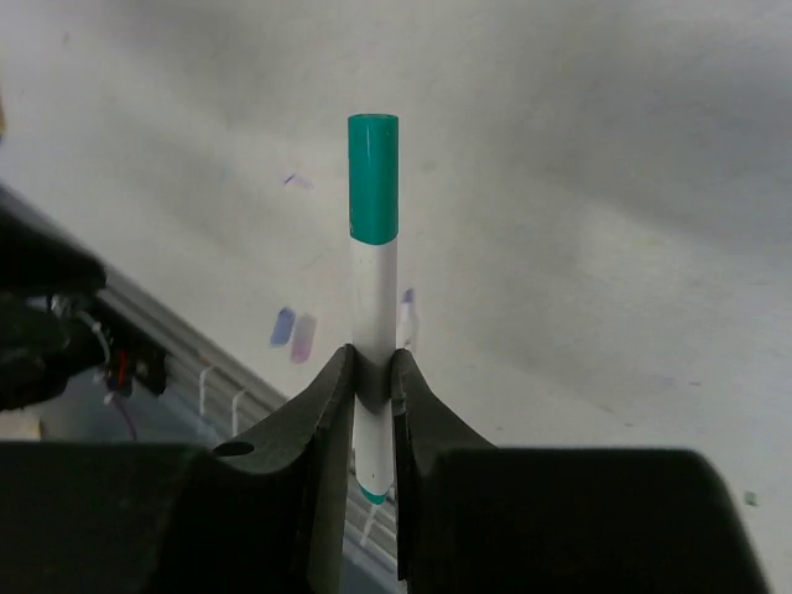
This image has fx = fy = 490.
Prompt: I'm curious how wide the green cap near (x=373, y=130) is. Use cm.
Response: ~1.2 cm

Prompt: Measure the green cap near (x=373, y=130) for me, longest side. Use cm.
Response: ~3.0 cm

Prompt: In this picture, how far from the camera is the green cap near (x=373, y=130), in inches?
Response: ~4.4 in

